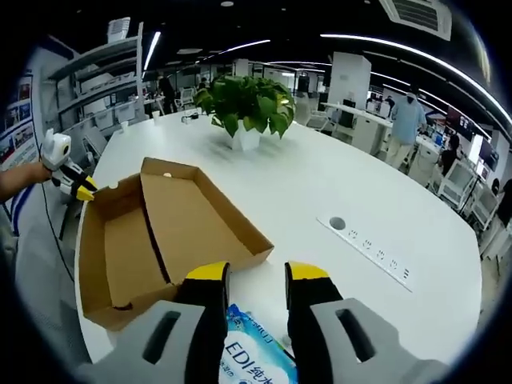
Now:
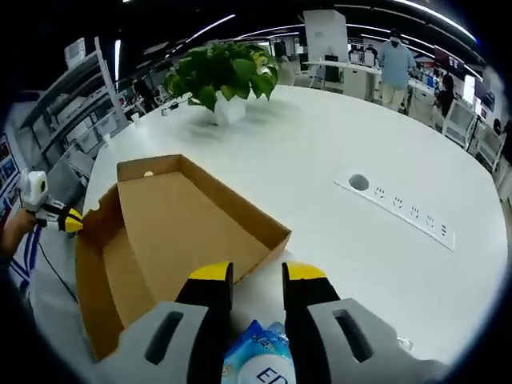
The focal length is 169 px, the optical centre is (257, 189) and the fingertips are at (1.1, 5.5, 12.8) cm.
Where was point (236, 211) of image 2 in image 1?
[234, 223]
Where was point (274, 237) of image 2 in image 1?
[259, 248]
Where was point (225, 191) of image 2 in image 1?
[229, 206]
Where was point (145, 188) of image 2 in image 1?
[164, 186]
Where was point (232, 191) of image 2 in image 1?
[235, 208]
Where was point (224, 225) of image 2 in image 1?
[223, 231]
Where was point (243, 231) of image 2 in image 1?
[236, 239]
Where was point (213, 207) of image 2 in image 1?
[216, 216]
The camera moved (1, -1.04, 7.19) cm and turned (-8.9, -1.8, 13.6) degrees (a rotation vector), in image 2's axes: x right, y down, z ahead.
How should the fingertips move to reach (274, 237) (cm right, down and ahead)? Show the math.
Match in image 1: (259, 248)
Lens distortion: too large to triangulate
Depth: about 20.3 cm
Right of the camera: about 2.1 cm
Down from the camera: about 6.0 cm
Offset = (right, down, depth) - fingertips = (2.1, 6.0, 20.3) - (1.1, 5.5, 12.8) = (1.0, 0.5, 7.5) cm
Between the fingers? no
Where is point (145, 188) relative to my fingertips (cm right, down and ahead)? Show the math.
Match in image 1: (164, 186)
Lens distortion: too large to triangulate
Depth: about 26.2 cm
Right of the camera: about -20.6 cm
Down from the camera: about -0.1 cm
Offset = (right, down, depth) - fingertips = (-20.6, -0.1, 26.2) - (1.1, 5.5, 12.8) = (-21.7, -5.6, 13.4) cm
Between the fingers? no
